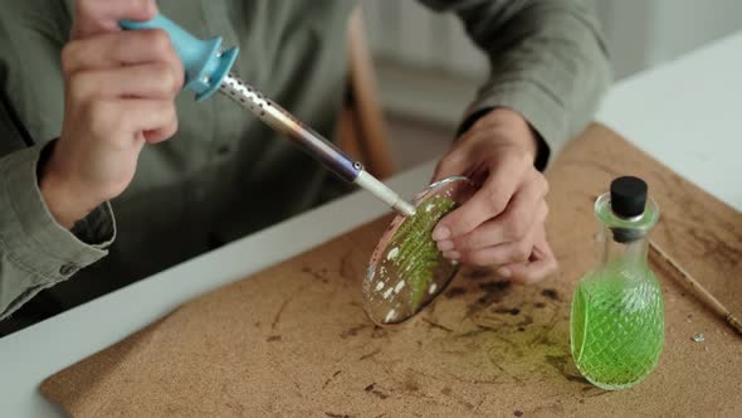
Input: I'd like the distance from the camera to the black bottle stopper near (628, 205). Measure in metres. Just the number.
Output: 0.722
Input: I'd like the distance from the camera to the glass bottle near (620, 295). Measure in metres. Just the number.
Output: 0.761
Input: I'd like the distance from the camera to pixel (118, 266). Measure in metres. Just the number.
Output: 1.027
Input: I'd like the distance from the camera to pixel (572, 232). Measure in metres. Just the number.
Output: 0.902
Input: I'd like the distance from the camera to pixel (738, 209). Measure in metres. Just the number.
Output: 0.908
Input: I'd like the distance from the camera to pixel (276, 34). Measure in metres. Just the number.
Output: 1.040
